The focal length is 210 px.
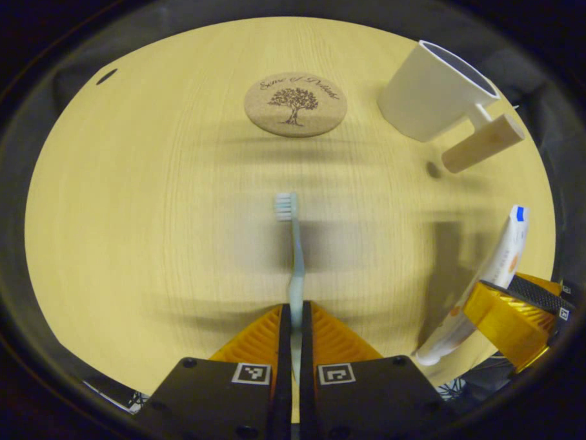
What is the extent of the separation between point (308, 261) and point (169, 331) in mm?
144

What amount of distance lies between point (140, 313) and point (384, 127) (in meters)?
0.31

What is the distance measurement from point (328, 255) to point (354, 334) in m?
0.07

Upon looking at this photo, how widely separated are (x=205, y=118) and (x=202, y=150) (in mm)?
43

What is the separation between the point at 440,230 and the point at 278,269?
149mm

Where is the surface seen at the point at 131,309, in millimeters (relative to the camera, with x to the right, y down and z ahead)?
(-155, 94, 133)

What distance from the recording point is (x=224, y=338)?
135mm

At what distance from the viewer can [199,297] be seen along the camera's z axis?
0.458ft

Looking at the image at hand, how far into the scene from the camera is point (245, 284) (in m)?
0.14

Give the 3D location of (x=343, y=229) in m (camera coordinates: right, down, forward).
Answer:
(0.037, 0.008, 0.151)

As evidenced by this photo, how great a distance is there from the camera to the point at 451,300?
146 millimetres

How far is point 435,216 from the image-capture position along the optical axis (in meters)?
0.16

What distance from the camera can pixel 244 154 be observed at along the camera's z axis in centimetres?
15.8

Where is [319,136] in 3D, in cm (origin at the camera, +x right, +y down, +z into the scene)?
(2.3, -8.3, 16.5)

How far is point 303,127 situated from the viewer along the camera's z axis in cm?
16.0

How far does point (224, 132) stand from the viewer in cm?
16.1

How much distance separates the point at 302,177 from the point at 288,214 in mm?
35

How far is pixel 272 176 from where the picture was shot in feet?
0.51
